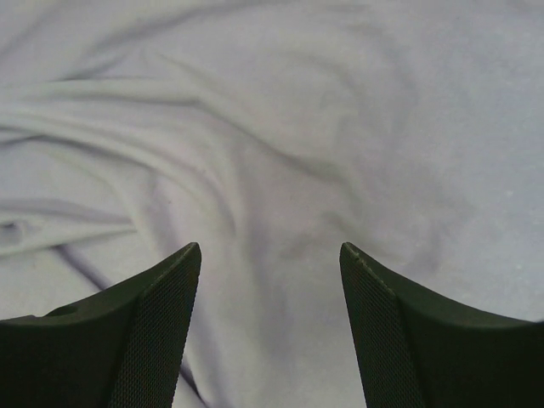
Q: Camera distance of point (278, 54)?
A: 20.6 centimeters.
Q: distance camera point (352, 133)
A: 20.1 centimeters.
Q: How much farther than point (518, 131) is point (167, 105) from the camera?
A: 4.9 centimeters.
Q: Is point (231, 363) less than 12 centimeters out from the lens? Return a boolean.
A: False
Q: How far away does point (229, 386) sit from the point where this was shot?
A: 24.1 centimeters.
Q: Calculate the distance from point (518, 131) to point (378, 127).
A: 7.3 centimeters.
